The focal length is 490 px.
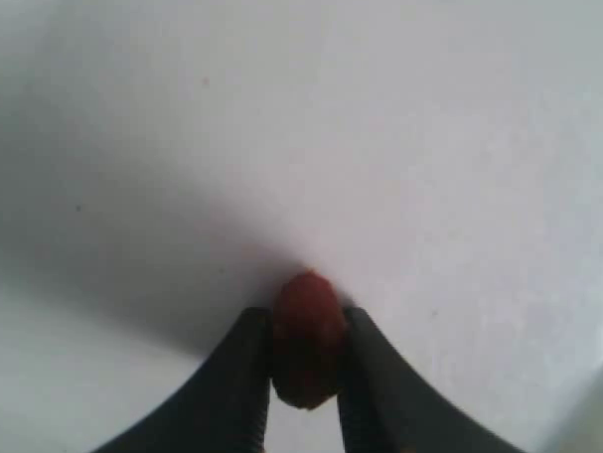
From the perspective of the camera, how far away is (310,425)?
12.5 cm

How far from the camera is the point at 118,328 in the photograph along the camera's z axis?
0.385 ft

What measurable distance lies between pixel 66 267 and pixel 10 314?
18 millimetres

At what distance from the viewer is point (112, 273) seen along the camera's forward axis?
11.3cm

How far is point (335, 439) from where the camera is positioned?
0.126 m

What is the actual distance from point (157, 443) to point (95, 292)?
0.058 m

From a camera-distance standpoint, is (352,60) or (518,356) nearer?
(352,60)

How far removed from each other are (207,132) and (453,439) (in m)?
0.073

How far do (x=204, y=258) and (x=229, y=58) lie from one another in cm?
4.4

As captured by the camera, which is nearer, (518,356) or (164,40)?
(164,40)

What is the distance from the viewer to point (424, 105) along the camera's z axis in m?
0.102

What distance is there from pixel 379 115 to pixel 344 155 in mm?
11

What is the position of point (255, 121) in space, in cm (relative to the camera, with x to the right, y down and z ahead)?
(-1.0, -2.2, 10.3)

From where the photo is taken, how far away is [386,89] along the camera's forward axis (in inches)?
3.98

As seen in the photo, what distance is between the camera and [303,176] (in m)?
0.107

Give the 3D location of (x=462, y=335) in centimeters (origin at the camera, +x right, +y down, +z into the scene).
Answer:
(3.8, 2.6, 11.8)

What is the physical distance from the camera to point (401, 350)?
0.390ft

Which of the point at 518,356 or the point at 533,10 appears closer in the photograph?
the point at 533,10

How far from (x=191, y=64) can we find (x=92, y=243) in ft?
0.150

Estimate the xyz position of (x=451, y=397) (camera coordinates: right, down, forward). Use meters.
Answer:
(0.037, 0.042, 0.123)

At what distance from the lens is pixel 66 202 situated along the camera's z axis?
108 mm
